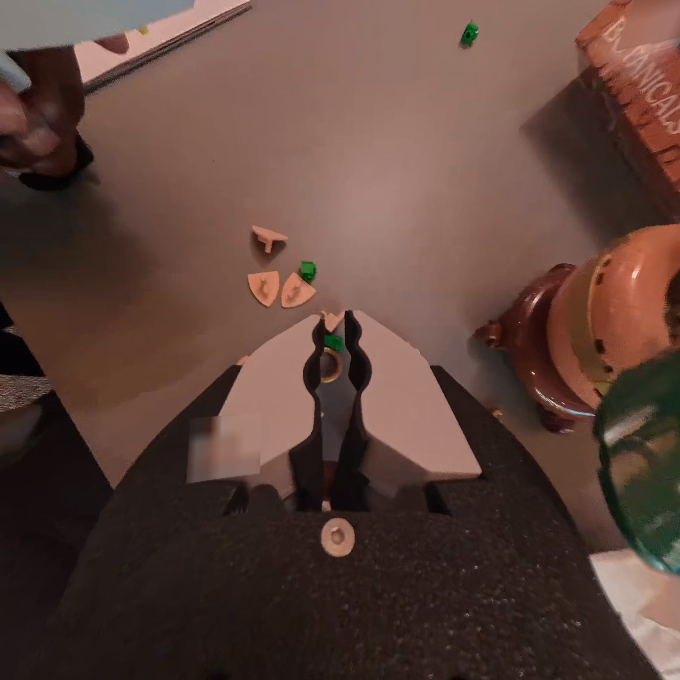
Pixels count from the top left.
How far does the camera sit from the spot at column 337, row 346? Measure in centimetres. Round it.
about 15 cm
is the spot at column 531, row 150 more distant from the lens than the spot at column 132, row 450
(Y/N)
Y
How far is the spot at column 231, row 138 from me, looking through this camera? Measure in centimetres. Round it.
about 16 cm
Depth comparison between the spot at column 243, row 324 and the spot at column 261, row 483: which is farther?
the spot at column 243, row 324
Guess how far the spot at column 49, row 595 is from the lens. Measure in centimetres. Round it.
about 19 cm
